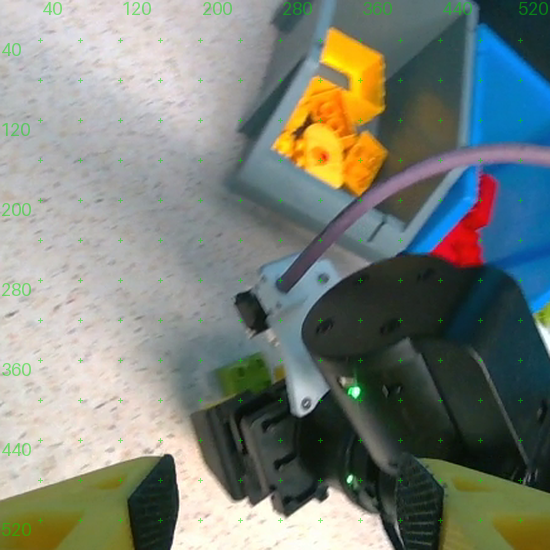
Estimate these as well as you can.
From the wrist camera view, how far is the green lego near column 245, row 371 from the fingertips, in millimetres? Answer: ~253mm
